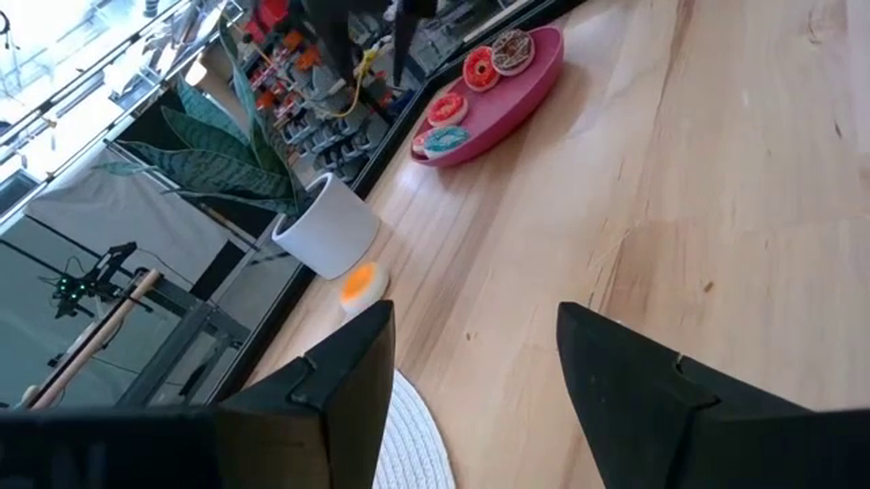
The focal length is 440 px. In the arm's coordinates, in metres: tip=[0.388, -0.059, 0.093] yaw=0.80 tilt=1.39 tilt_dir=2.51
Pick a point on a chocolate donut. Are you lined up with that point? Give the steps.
Chocolate donut: at (513, 53)
Going straight down, the gripper lands: below the picture
Error right in the picture ~ 0.052 m
Error up in the picture ~ 0.438 m
Picture right, in the arm's axes = (cos(yaw), sin(yaw)) = (cos(0.80), sin(0.80)) = (0.697, 0.717)
Picture up, in the arm's axes = (-sin(yaw), cos(yaw)) = (-0.717, 0.697)
Move = error right * picture right + error up * picture up = 0.052 * (0.697, 0.717) + 0.438 * (-0.717, 0.697) = (-0.278, 0.343) m
Target = tip + move = (0.388, -0.059) + (-0.278, 0.343) = (0.110, 0.284) m
Length of the move = sqrt((-0.278)**2 + 0.343**2) = 0.442 m
Lined up (within 0.02 m)? 0.442 >= 0.02, so no
